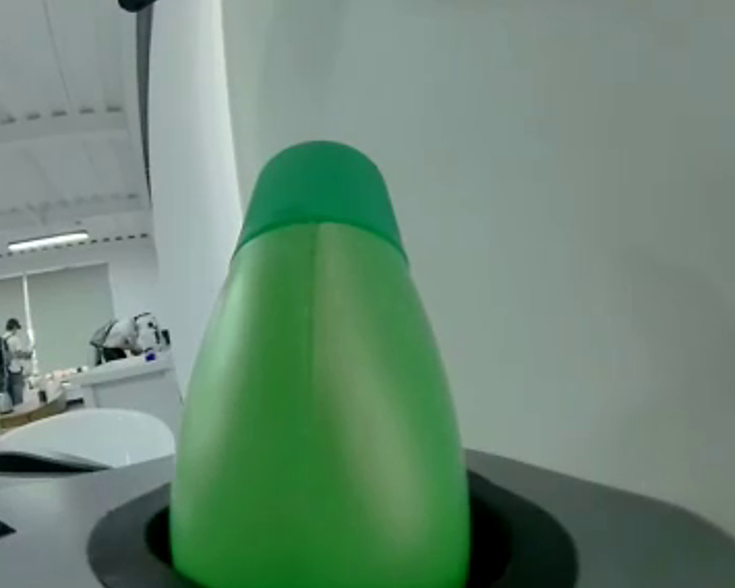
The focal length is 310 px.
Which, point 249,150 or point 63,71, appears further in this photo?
point 63,71

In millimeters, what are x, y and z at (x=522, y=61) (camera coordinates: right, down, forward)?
(85, -120, 135)

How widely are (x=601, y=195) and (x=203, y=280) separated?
0.643 metres

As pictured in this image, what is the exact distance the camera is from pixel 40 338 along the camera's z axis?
3.998 metres

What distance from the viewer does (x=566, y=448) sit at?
0.534ft

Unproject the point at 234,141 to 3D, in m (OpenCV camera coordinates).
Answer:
(-0.290, -0.341, 0.611)

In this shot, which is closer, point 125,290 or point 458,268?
point 458,268

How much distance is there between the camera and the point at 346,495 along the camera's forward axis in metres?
0.050

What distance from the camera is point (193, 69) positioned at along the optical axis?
23.36 inches

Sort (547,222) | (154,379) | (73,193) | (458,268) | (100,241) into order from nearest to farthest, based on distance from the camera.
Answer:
(547,222), (458,268), (154,379), (73,193), (100,241)

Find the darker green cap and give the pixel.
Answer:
(321, 199)

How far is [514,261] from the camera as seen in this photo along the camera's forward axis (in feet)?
0.565

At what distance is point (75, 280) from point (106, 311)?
0.893 m

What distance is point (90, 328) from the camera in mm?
4502

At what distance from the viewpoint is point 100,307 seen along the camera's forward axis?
15.175 ft

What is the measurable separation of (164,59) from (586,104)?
0.892 m

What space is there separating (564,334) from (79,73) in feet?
10.316

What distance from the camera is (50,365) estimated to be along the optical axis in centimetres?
408.9
